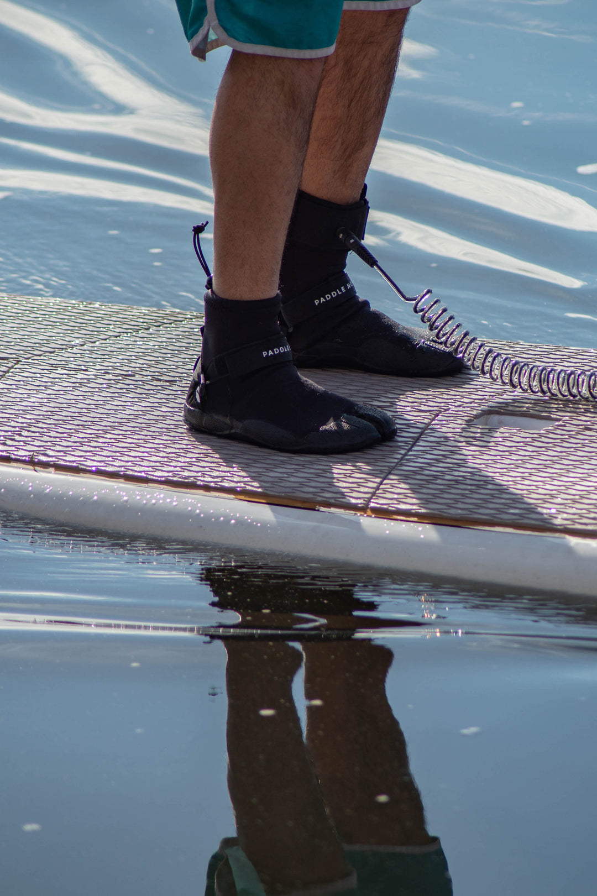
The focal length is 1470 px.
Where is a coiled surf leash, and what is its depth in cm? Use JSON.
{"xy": [481, 350], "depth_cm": 219.6}
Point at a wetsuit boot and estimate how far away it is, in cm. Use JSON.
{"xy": [269, 388], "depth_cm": 187.0}
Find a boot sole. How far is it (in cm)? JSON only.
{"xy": [247, 438], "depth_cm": 187.5}
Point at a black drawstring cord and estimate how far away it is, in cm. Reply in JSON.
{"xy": [201, 252], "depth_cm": 204.7}
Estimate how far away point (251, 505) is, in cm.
169.1
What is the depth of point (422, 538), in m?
1.626
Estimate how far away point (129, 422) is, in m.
1.928
